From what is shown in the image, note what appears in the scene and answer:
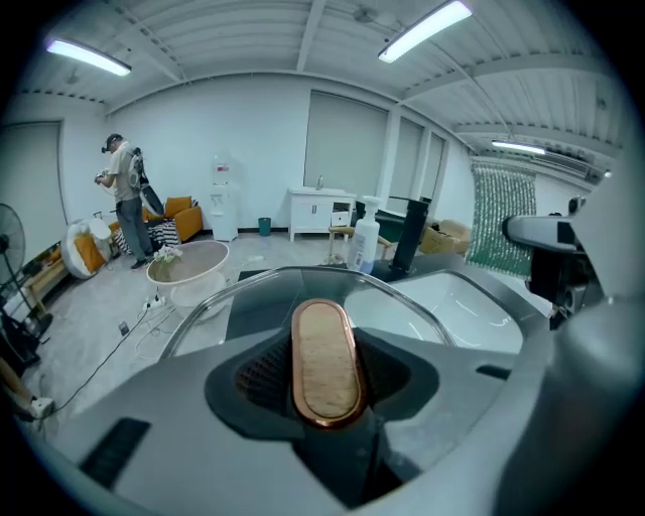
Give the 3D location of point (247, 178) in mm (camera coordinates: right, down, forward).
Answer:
(-1211, -1271, 2232)

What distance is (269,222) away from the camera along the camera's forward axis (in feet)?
8.202

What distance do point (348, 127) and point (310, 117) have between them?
694mm

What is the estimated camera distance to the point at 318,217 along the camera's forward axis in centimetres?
233.5

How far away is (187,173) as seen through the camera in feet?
6.237

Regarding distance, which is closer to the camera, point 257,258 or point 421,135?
point 257,258

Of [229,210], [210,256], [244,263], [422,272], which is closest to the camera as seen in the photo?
[422,272]

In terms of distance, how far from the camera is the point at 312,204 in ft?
7.280

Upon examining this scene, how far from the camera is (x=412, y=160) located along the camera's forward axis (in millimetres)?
2767

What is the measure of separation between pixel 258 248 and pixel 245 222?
77.5 cm

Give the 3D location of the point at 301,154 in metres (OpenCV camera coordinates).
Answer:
(-0.310, -1.697, 2.279)

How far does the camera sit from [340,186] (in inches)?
108.01

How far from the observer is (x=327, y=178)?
2617 mm

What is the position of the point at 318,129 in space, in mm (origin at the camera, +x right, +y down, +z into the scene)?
(-21, -2167, 2175)

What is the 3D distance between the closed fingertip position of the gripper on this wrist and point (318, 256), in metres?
1.966

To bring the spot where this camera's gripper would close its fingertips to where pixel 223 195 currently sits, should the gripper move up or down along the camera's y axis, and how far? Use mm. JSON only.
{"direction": "up", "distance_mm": 947}

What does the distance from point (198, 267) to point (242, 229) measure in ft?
5.450

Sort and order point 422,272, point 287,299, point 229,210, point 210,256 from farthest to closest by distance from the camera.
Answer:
point 229,210, point 210,256, point 422,272, point 287,299

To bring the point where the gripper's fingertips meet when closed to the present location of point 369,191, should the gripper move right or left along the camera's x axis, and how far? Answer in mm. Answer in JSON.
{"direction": "right", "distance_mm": 1006}

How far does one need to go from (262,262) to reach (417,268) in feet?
5.687

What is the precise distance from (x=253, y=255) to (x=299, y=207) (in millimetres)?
973

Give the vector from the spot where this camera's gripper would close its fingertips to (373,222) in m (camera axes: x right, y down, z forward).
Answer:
(0.098, -0.119, 0.179)

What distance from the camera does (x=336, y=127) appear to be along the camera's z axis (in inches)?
87.10

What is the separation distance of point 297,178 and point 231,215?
4.164 feet

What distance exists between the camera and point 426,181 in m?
3.104

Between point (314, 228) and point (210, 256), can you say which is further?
point (314, 228)

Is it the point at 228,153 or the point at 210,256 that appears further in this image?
the point at 228,153
